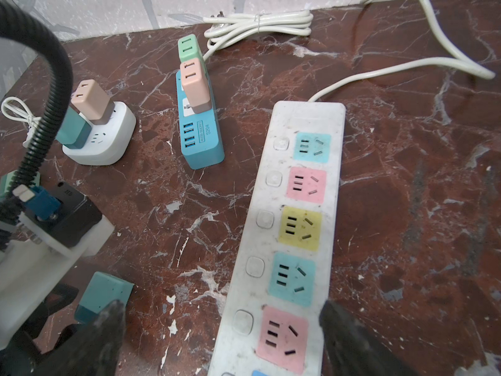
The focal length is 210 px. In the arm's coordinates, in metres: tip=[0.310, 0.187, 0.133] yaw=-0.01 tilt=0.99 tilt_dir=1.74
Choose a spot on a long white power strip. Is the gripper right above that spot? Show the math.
Long white power strip: at (270, 337)
Going straight down, the gripper lands at: (247, 311)
Error right in the picture: about 0.017 m
Error up in the picture: about -0.017 m
Picture right, in the arm's axes = (cos(yaw), sin(yaw)) = (cos(-0.01), sin(-0.01)) = (1.000, -0.010)
Picture up, in the arm's axes = (-sin(yaw), cos(yaw)) = (0.010, 1.000)
Move = error right * picture right + error up * picture up = 0.017 * (1.000, -0.010) + (-0.017) * (0.010, 1.000) = (0.017, -0.017) m
Target = tip + move = (0.310, 0.187) + (0.017, -0.017) = (0.327, 0.170) m
Length of the move = sqrt(0.017^2 + (-0.017)^2) = 0.024 m
Lined up (within 0.02 m)? 0.024 >= 0.02, so no
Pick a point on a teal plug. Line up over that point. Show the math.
Teal plug: at (72, 136)
Going straight down, the gripper lands at: (247, 311)
Error right in the picture: about -0.230 m
Error up in the picture: about 0.204 m
Picture right, in the arm's axes = (cos(yaw), sin(yaw)) = (cos(-0.01), sin(-0.01)) = (1.000, -0.010)
Picture up, in the arm's axes = (-sin(yaw), cos(yaw)) = (0.010, 1.000)
Move = error right * picture right + error up * picture up = -0.230 * (1.000, -0.010) + 0.204 * (0.010, 1.000) = (-0.228, 0.206) m
Target = tip + move = (0.310, 0.187) + (-0.228, 0.206) = (0.082, 0.393) m
Length of the move = sqrt((-0.228)^2 + 0.206^2) = 0.307 m
Lined up to begin with (within 0.02 m)? 0.307 >= 0.02, so no
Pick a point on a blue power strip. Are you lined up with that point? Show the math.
Blue power strip: at (201, 144)
Going straight down, the gripper lands at: (247, 311)
Error right in the picture: about -0.045 m
Error up in the picture: about 0.171 m
Picture right, in the arm's axes = (cos(yaw), sin(yaw)) = (cos(-0.01), sin(-0.01)) = (1.000, -0.010)
Picture up, in the arm's axes = (-sin(yaw), cos(yaw)) = (0.010, 1.000)
Move = error right * picture right + error up * picture up = -0.045 * (1.000, -0.010) + 0.171 * (0.010, 1.000) = (-0.043, 0.171) m
Target = tip + move = (0.310, 0.187) + (-0.043, 0.171) = (0.267, 0.358) m
Length of the move = sqrt((-0.043)^2 + 0.171^2) = 0.176 m
Lined up (within 0.02 m)? 0.176 >= 0.02, so no
